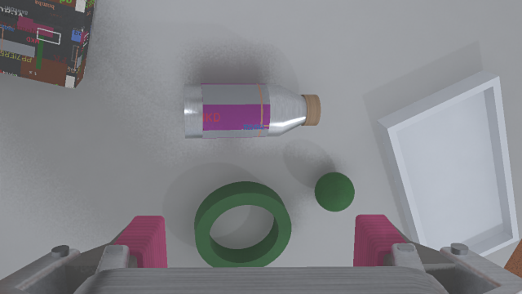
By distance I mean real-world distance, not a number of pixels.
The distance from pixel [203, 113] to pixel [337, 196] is 0.167 meters.
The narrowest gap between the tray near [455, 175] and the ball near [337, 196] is 0.052 meters.
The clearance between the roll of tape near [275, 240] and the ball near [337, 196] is 0.034 meters.
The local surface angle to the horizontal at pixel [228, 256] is 90 deg.
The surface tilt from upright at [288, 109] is 58 deg.
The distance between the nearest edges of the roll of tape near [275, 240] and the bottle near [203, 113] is 0.064 meters.
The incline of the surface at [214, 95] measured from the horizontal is 54 deg.
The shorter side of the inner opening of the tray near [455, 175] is 0.111 meters.
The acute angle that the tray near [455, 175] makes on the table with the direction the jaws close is 67 deg.
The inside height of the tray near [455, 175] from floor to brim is 0.016 meters.
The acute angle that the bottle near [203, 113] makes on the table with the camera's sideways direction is 3 deg.
